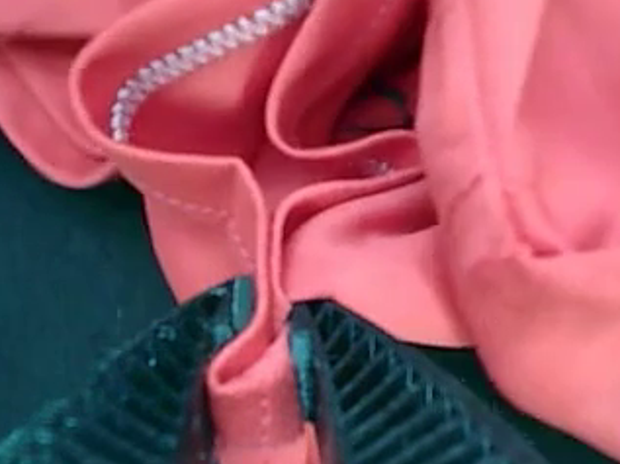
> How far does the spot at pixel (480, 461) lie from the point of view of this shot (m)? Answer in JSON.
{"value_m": 0.094}
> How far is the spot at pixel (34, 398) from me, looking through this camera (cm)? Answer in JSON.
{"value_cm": 22.2}
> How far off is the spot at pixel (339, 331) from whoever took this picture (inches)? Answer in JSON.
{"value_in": 4.8}
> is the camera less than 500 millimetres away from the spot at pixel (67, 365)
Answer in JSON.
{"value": true}
